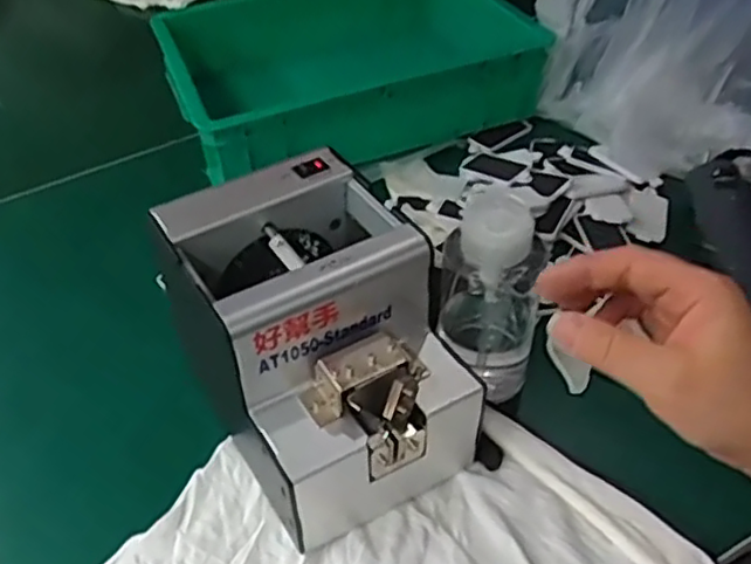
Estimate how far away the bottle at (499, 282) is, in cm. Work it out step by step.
Opposite edges: (524, 201), (487, 399)
True span ≈ 13.0 cm
Apparent span = √((524 − 487)² + (399 − 201)²) = 201 px
Focal length ≈ 750 px
Distance = focal length × true span / apparent span = 750 × 13.0 / 201 = 48.5 cm
